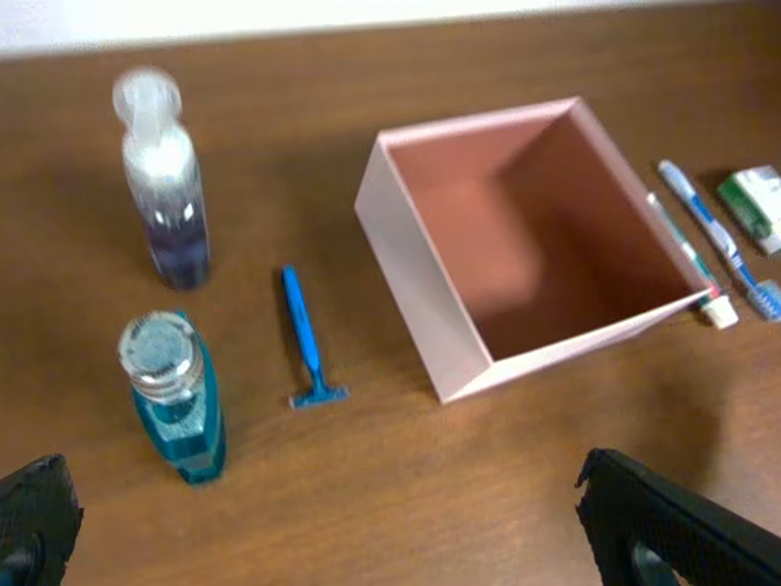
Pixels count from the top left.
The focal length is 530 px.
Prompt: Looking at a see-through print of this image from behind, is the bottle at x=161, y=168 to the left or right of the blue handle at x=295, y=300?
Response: right

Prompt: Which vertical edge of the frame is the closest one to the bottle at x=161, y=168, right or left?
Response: left

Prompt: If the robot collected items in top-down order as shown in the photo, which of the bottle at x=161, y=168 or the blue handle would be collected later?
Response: the blue handle

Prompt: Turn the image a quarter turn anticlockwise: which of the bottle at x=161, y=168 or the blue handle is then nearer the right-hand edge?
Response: the blue handle

